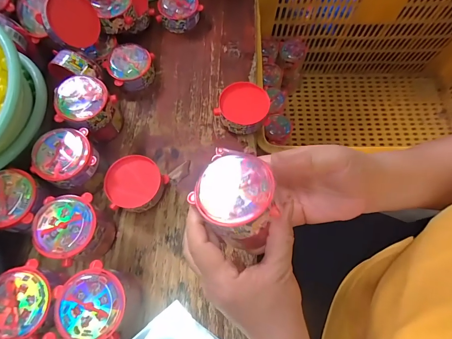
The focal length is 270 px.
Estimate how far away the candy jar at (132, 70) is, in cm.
42.1
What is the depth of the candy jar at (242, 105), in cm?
38.0
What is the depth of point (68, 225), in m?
0.28
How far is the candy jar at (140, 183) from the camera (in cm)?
34.5
